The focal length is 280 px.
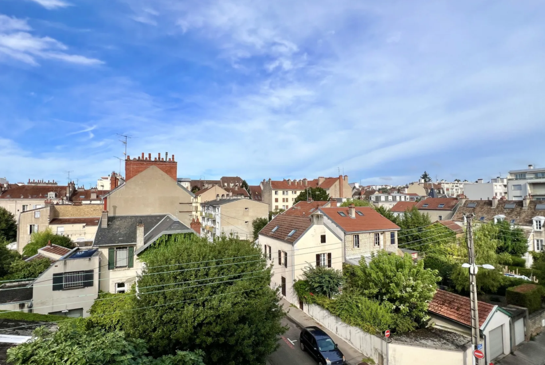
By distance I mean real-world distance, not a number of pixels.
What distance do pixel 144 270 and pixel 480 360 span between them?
48.7 ft

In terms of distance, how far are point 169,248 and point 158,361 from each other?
272 inches

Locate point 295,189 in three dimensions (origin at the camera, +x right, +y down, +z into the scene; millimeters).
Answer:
(6108, 2161, 76985)

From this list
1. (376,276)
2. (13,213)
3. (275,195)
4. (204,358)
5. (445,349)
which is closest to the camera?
(204,358)

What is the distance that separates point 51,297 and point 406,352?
1907 cm

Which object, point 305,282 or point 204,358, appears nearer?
point 204,358

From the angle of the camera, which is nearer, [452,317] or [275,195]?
[452,317]

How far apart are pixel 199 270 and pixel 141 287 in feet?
7.43

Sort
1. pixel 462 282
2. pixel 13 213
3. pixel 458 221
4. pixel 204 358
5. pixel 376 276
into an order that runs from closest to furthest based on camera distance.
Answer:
pixel 204 358 < pixel 376 276 < pixel 462 282 < pixel 458 221 < pixel 13 213

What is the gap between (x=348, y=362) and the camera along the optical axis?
14566 mm

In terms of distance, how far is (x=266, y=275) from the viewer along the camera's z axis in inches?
486

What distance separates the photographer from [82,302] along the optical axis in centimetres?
1619

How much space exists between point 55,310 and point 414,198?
76.4m

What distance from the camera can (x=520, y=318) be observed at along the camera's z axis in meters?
16.6

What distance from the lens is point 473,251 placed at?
1235cm

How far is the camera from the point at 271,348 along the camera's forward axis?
35.5 feet

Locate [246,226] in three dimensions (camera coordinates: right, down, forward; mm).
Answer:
(-4024, 6748, 42821)

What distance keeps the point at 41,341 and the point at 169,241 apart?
34.6 feet

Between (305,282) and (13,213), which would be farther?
(13,213)

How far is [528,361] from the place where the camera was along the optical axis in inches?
585

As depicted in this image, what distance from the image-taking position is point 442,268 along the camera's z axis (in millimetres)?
24593

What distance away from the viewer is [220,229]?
137 ft

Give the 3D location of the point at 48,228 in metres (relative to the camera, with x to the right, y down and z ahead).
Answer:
(-28.28, 5.93, 35.32)
